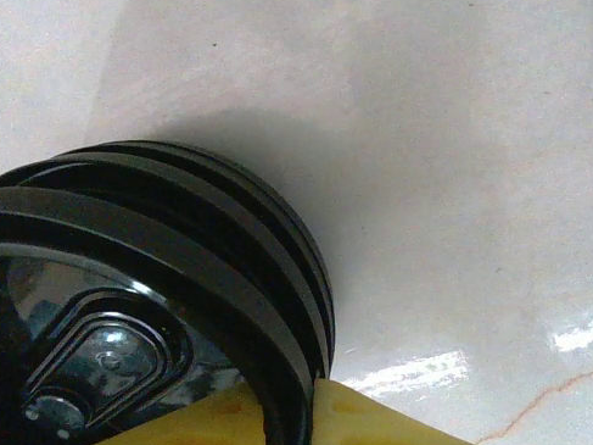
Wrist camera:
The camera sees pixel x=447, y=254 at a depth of 12.2 cm.
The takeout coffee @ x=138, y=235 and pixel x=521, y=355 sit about 10.6 cm from each other.
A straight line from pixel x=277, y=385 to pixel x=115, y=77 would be 9.3 cm long.
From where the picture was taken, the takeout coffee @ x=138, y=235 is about 6.7 cm away.
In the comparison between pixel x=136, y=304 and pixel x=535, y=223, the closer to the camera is pixel x=136, y=304.
